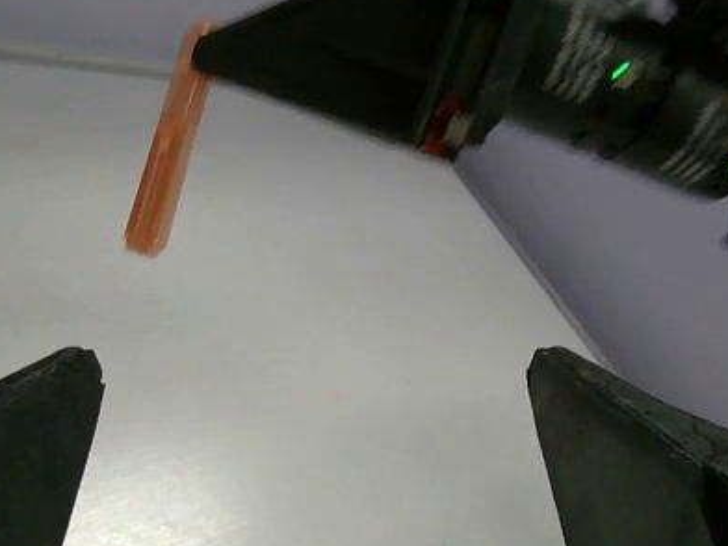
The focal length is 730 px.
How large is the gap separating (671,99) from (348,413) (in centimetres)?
41.1

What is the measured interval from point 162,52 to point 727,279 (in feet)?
2.172

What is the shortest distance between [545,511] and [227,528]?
30.8 cm

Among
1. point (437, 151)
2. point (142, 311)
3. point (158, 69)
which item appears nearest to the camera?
point (437, 151)

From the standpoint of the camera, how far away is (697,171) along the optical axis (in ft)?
0.879

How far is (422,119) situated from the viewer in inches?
9.43

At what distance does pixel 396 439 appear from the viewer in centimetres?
61.3

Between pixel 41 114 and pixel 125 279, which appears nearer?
pixel 125 279

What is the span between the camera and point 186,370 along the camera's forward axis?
21.47 inches

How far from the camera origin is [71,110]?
0.672m

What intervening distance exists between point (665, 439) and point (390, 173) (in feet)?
2.715

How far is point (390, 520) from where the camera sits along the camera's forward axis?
21.79 inches

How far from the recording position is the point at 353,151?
90.0cm

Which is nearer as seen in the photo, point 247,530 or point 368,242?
point 247,530

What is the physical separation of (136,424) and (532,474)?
1.210 ft

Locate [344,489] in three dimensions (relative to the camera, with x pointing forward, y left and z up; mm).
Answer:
(550, 15, -164)

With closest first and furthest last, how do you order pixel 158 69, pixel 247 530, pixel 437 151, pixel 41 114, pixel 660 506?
pixel 660 506 < pixel 437 151 < pixel 247 530 < pixel 41 114 < pixel 158 69

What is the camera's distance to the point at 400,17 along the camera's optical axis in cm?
23.8

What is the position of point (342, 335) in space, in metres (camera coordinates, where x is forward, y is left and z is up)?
(0.664, 0.020, -0.057)

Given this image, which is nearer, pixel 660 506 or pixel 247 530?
pixel 660 506

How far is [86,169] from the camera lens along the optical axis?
630 mm

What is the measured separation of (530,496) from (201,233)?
37.9cm

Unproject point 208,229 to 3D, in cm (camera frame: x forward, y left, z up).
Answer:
(66.4, 14.3, 4.0)
